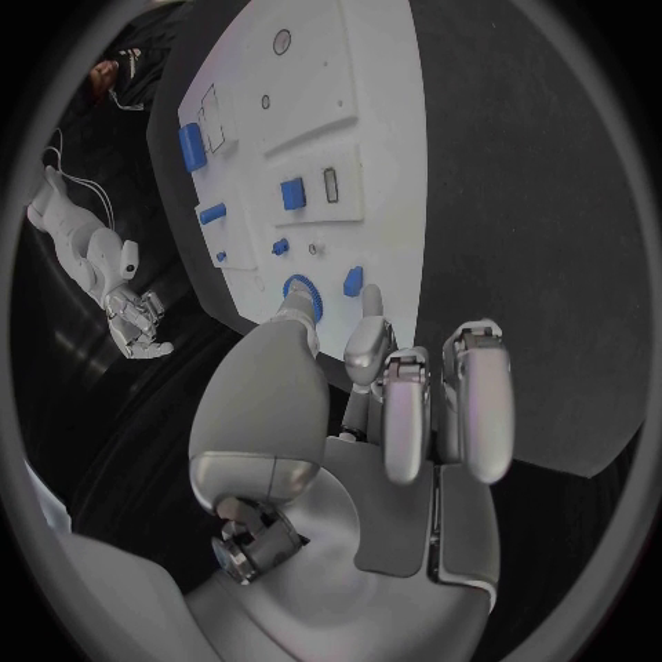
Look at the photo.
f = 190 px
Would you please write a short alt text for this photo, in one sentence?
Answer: A robot's metallic hand reaches towards blue pieces and white boards on a table, with another robotic hand to the left.
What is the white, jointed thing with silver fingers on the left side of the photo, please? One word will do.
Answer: Robot
Measure how far the peg at (353, 280) and point (338, 188) are from each other.
Answer: 0.066 m.
Of the two, the peg at (353, 280) and point (275, 226), which is closest to the camera?
Answer: The peg at (353, 280).
Answer this for the image: point (269, 170) closer to the camera than point (465, 166)?
Answer: No.
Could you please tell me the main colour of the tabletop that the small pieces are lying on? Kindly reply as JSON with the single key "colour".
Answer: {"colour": "white"}
What is the distance between the camera and point (313, 186)?
Answer: 0.150 m.
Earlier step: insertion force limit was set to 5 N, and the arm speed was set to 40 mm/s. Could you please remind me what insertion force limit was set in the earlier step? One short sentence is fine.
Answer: The insertion force limit was set to 5 N.
